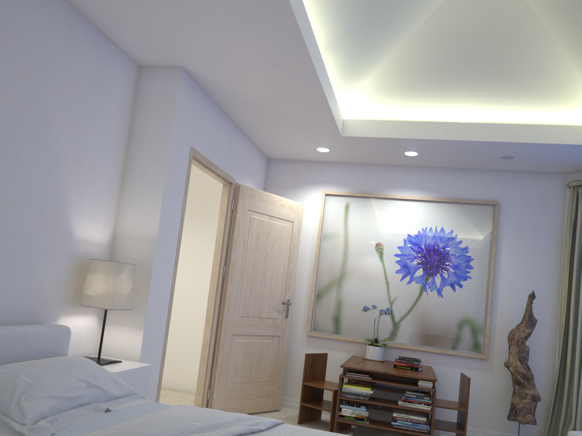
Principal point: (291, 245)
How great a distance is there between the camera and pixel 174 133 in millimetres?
3266

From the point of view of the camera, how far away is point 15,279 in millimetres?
2455

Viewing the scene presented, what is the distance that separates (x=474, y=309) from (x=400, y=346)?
2.50 feet

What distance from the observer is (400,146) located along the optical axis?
438cm

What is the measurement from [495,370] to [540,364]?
389mm

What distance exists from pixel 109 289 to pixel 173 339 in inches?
102

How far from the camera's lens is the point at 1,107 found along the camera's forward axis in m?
2.29

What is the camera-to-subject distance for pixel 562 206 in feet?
15.1

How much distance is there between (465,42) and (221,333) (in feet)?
9.76

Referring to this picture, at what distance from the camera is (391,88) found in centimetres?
411

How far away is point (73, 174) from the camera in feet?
9.18

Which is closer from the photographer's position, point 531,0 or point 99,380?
point 99,380

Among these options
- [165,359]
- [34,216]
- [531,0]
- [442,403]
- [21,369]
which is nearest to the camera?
[21,369]

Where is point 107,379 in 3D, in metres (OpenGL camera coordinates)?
(-0.88, -0.65, -2.41)

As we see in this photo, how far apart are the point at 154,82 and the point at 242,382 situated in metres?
2.61

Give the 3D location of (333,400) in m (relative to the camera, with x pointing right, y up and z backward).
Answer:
(0.36, -1.30, -4.22)

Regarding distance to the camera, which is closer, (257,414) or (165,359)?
(257,414)

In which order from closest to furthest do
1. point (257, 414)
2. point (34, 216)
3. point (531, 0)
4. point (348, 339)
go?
point (34, 216) → point (531, 0) → point (257, 414) → point (348, 339)

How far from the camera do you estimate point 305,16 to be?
2743 millimetres

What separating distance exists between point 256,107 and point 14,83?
1.84 meters

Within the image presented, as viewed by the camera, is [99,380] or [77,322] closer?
[99,380]

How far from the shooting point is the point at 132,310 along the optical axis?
314 centimetres

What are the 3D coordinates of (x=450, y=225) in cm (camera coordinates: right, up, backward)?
(153, 19, -480)
